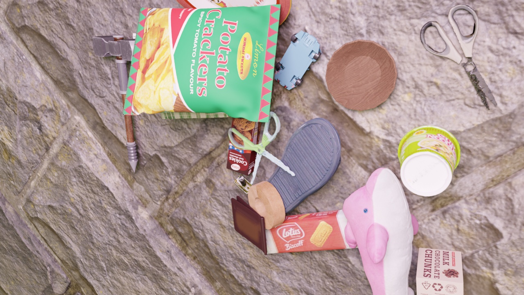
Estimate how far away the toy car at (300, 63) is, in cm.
67.7
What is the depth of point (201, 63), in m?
0.57
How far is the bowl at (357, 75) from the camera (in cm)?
63.6
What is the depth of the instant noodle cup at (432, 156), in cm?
59.7
